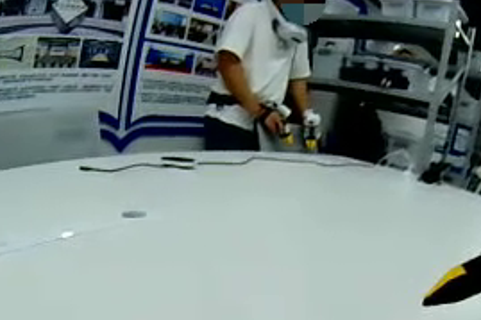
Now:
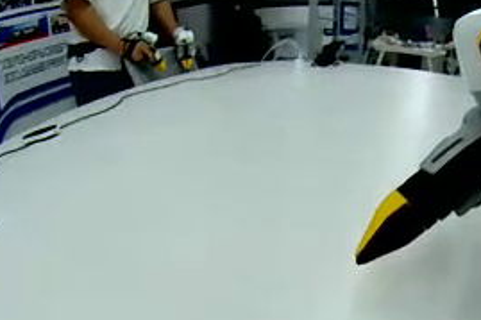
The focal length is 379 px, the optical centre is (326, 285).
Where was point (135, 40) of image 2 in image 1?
[270, 108]
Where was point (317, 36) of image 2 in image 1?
[428, 152]
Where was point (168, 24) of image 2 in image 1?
[301, 103]
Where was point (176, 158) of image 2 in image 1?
[300, 222]
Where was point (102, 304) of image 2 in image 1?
[241, 295]
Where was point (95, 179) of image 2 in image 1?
[233, 215]
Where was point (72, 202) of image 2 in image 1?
[214, 225]
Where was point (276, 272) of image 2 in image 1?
[367, 314]
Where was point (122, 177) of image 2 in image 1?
[257, 222]
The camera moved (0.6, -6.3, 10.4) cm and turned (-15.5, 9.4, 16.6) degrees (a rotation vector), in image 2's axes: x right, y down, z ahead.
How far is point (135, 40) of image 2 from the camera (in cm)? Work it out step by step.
Match in image 1: (270, 108)
Lens distortion: too large to triangulate
Estimated depth ≈ 106.4 cm
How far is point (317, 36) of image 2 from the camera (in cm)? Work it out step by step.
Match in image 1: (428, 152)
Lens distortion: too large to triangulate
Estimated depth ≈ 193.1 cm
